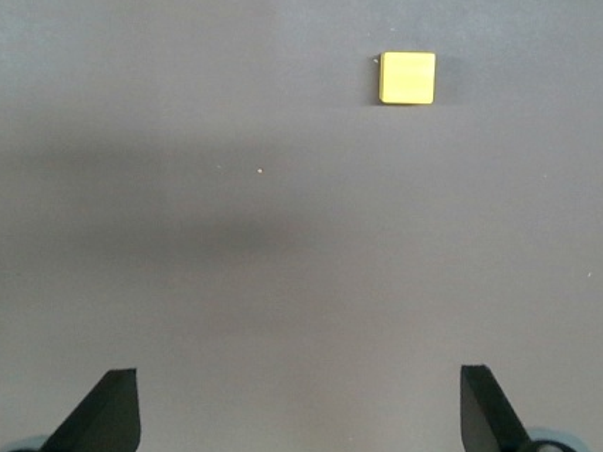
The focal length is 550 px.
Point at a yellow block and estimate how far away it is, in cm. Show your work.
Pixel: (406, 72)
Edges: (381, 76), (434, 79)
Size in pixels = sqrt((434 - 381)**2 + (79 - 76)**2) = 53 px
Actual size ~ 5.2 cm
Distance = focal length * actual size / size in pixels = 550 * 5.2 / 53 = 54.0 cm
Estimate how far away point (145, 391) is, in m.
0.663
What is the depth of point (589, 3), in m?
0.566
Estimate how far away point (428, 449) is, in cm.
67.4
